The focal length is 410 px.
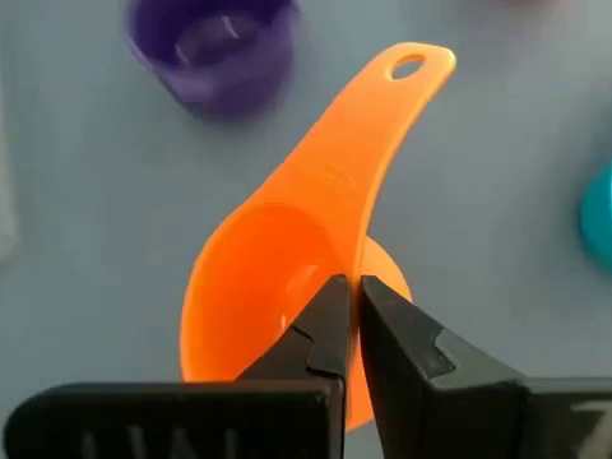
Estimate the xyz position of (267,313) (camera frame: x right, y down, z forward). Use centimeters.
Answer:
(-1.3, 2.8, 13.9)

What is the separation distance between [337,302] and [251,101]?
0.18 meters

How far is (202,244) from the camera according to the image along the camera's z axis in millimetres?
233

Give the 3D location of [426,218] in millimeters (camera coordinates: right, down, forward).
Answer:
(66, -6, 228)

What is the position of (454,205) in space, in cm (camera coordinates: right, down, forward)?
(8.2, -1.3, 22.8)

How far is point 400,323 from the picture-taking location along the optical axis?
0.254ft

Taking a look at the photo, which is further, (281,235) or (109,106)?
(109,106)

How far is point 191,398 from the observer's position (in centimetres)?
3.5

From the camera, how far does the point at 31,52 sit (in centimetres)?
27.8

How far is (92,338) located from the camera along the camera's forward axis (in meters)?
0.23

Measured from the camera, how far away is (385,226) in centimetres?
22.9

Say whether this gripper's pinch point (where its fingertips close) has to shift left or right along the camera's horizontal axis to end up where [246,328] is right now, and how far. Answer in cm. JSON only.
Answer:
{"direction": "left", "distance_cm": 3.4}

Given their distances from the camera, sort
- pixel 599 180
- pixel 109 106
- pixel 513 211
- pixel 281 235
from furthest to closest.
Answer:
pixel 109 106
pixel 513 211
pixel 599 180
pixel 281 235

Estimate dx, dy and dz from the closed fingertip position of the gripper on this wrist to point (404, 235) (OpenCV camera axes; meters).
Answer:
(0.039, -0.016, 0.118)

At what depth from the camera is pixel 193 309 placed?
0.14m

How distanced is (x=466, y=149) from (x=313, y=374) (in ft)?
0.68

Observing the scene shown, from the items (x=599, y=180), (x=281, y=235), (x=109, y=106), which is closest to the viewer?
(x=281, y=235)

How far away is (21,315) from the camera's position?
23.5 cm

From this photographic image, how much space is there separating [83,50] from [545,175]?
29.4 cm

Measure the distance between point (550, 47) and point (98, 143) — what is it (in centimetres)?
27.8

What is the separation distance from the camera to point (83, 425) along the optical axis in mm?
36

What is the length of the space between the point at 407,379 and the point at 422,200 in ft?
0.57

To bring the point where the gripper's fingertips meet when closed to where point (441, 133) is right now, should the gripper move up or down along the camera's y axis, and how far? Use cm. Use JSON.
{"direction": "up", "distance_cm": 7.4}

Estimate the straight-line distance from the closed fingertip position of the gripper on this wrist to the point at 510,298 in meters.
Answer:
0.14

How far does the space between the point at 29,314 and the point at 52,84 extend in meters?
0.14

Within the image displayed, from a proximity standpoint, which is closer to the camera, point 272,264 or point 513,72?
point 272,264
